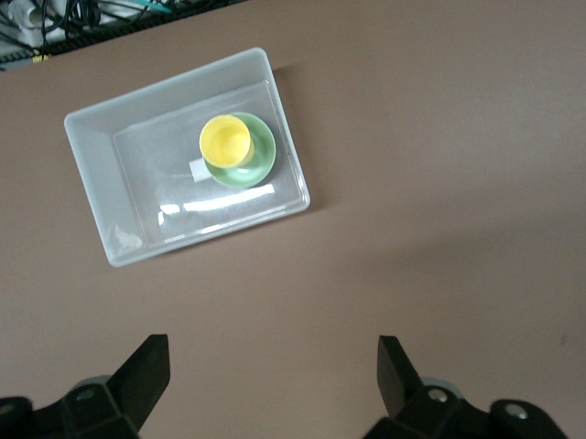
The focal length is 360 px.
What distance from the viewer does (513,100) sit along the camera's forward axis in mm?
575

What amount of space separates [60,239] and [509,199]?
787 millimetres

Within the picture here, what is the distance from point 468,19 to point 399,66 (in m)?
0.131

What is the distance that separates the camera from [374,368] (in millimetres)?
614

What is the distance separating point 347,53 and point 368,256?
34.3 cm

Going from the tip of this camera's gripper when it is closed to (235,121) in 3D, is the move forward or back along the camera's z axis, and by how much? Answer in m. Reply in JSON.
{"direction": "forward", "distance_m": 0.339}

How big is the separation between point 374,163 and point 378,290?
8.53 inches

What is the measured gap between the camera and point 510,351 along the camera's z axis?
59.7 centimetres

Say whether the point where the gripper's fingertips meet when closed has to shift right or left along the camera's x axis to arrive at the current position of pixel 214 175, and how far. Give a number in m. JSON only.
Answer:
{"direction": "left", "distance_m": 0.119}

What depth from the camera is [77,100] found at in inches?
24.56

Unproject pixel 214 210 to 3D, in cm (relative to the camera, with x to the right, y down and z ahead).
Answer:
(-14.2, -2.2, 62.0)

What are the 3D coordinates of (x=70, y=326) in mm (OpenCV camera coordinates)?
(-417, 190, 649)

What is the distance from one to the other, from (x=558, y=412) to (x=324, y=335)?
16.29 inches

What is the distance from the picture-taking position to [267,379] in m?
0.629

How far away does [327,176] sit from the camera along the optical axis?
0.603 m

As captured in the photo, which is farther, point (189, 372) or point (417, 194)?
point (189, 372)

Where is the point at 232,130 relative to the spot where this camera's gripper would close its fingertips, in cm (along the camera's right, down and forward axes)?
(-8.1, -19.5, 34.2)

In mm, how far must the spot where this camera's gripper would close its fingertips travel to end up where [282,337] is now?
480

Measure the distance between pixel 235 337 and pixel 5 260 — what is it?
451 millimetres

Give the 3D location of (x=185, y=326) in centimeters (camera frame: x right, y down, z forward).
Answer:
(-19.8, 18.6, 63.4)

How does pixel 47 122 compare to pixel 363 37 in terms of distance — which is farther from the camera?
pixel 47 122

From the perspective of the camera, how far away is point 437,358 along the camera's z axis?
23.87 inches

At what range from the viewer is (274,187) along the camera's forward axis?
61.1cm

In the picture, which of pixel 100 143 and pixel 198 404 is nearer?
pixel 100 143

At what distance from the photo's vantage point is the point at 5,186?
0.641 m
